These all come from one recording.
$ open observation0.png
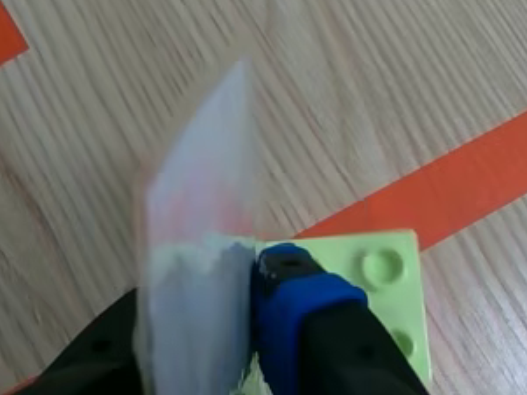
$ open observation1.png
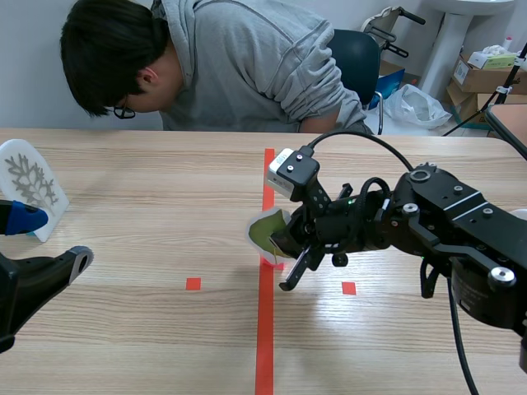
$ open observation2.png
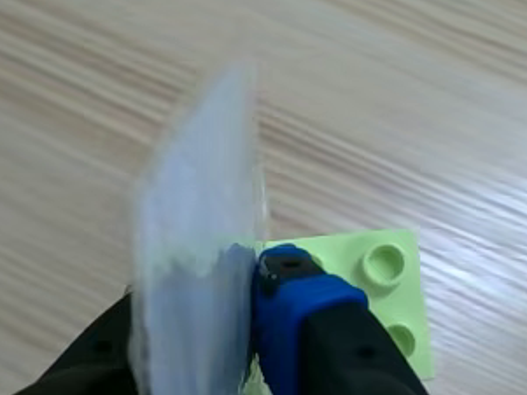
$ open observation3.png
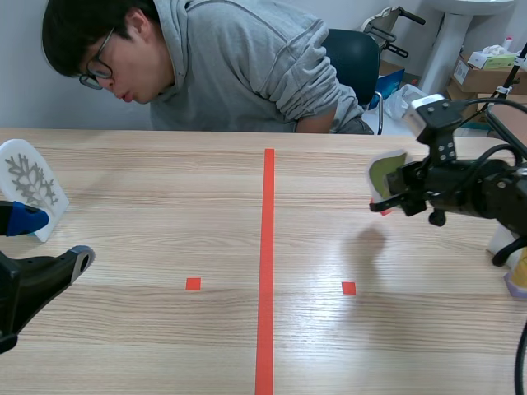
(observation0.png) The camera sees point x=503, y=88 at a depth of 19.1 cm.
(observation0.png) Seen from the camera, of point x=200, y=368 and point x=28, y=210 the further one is point x=28, y=210.
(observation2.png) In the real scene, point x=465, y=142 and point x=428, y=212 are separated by 3.0 cm, point to point.
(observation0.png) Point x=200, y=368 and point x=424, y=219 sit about 9.6 cm from each other.
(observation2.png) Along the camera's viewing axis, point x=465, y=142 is 23.8 cm out.
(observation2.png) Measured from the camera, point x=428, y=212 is 22.8 cm away.
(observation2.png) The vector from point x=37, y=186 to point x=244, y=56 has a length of 8.3 cm.
